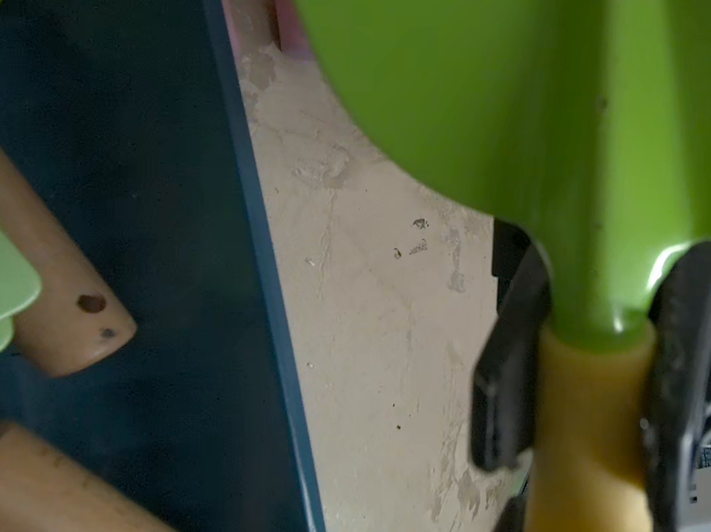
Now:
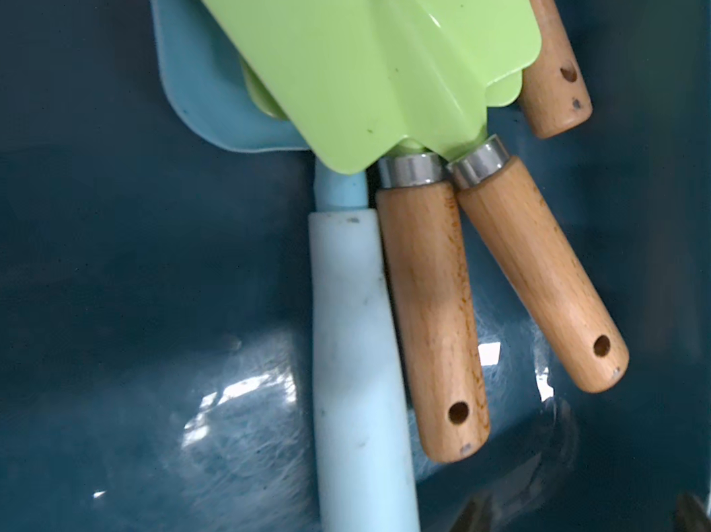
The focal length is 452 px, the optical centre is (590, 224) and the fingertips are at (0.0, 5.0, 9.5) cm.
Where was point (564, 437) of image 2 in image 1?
out of view
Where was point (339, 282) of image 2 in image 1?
out of view
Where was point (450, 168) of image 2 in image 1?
out of view
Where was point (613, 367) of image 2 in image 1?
out of view
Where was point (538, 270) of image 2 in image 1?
out of view
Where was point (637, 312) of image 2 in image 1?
[232, 513]
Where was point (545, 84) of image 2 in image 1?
[53, 325]
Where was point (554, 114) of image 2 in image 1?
[73, 352]
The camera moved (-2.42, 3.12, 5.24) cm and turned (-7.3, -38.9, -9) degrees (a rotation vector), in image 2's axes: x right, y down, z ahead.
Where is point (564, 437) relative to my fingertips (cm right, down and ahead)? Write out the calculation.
Same point in image 1: out of view, so can't triangulate
Depth ≈ 18.6 cm
Right of the camera ≈ -1.1 cm
Down from the camera ≈ 8.2 cm
Offset = (right, down, depth) − fingertips = (-1.1, 8.2, 18.6) − (0.0, 5.0, 9.5) = (-1.1, 3.2, 9.1) cm
Between the fingers? no
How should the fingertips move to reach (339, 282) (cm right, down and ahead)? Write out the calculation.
Same point in image 1: out of view, so can't triangulate
Depth ≈ 12.3 cm
Right of the camera = (x − centre x) × depth / focal length = (339 − 590) × 12.3 / 452 = -6.8 cm
Down from the camera = (y − centre y) × depth / focal length = (282 − 224) × 12.3 / 452 = 1.6 cm
Offset = (right, down, depth) − fingertips = (-6.8, 1.6, 12.3) − (0.0, 5.0, 9.5) = (-6.8, -3.4, 2.8) cm
Between the fingers? no
